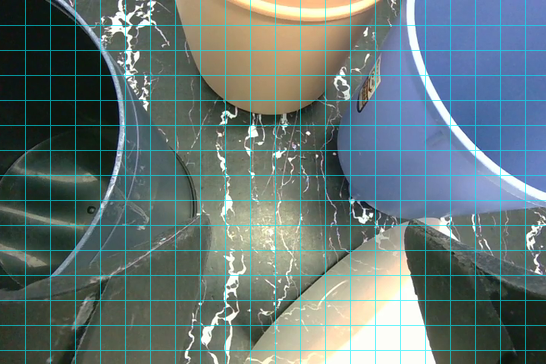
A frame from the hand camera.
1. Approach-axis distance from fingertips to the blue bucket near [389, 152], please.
133mm
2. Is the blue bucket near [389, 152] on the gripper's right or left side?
right
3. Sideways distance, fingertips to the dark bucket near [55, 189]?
left by 311mm
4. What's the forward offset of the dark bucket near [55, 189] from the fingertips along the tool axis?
166mm
